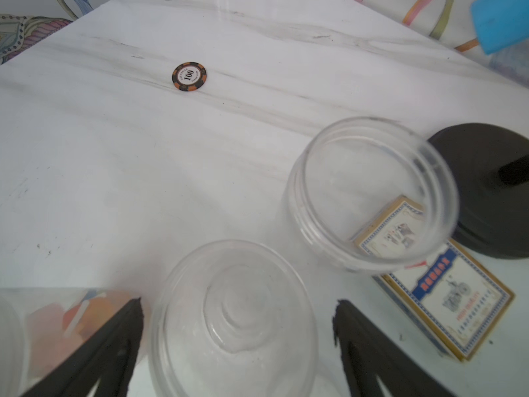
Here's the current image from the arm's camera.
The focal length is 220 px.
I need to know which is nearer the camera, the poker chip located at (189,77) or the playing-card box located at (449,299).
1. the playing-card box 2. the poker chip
1.

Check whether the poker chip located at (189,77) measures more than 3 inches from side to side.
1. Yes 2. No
2.

